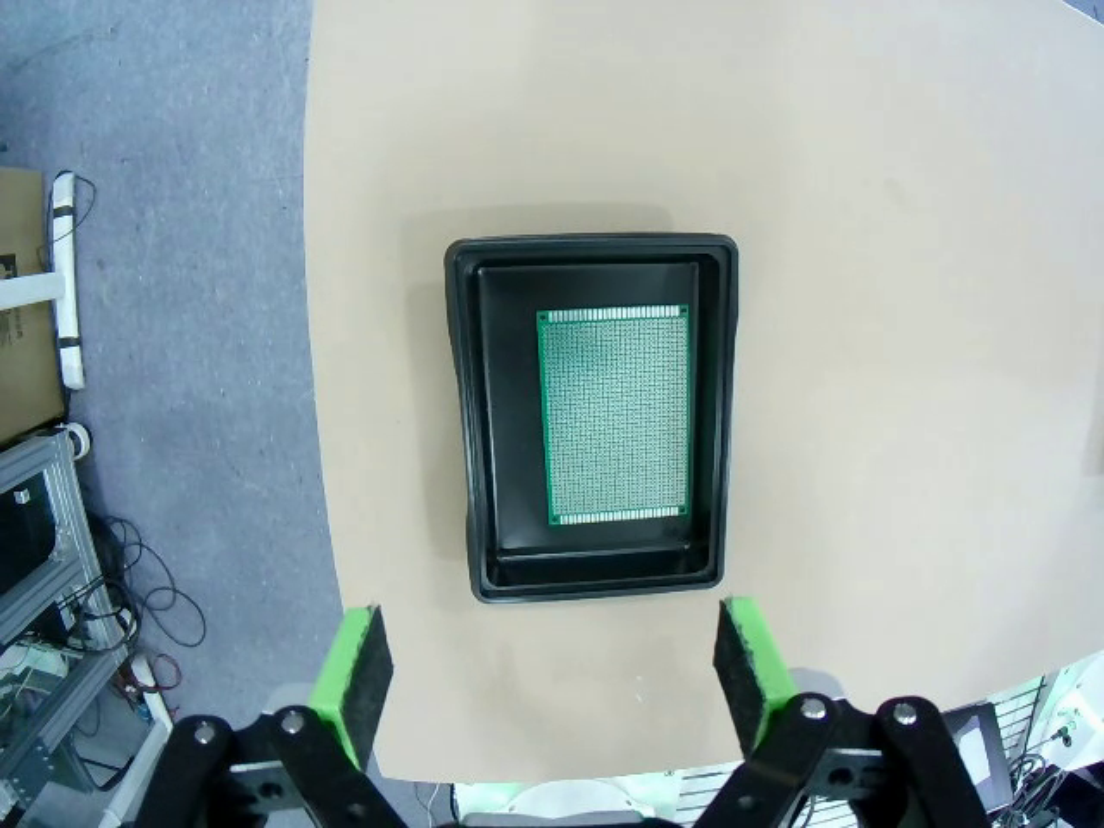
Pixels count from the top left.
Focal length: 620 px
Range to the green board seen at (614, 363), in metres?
0.321 m

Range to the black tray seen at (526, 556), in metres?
0.347 m

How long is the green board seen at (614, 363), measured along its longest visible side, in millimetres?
118 mm

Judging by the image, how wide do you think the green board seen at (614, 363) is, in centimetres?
7.8 cm

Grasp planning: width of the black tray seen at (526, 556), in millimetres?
131 mm

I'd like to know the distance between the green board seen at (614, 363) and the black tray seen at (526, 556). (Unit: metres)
0.119 m

